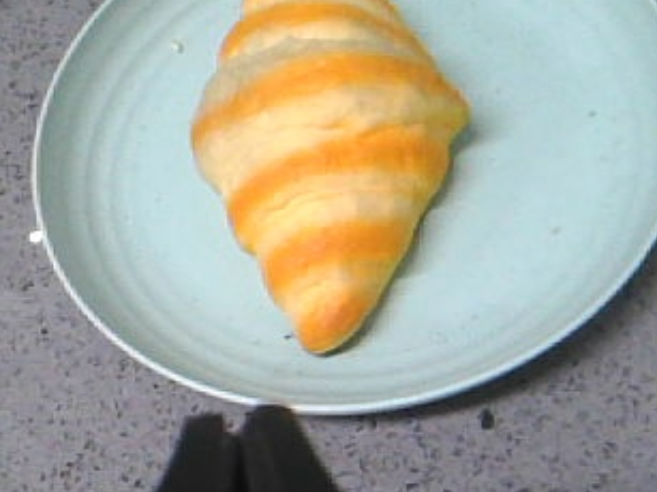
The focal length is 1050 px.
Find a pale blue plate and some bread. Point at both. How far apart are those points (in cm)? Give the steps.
Pale blue plate: at (561, 50), depth ≈ 34.7 cm
Bread: at (328, 120), depth ≈ 30.1 cm
Offset in the image plane ≈ 8.5 cm
Depth offset = 34.7 - 30.1 = 4.6 cm
Straight-line distance = √(offset in the image plane² + depth offset²) = √(8.5² + 4.6²) = 9.7 cm
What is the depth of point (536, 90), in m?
0.342
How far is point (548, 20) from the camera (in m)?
0.353
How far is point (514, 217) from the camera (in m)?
0.319
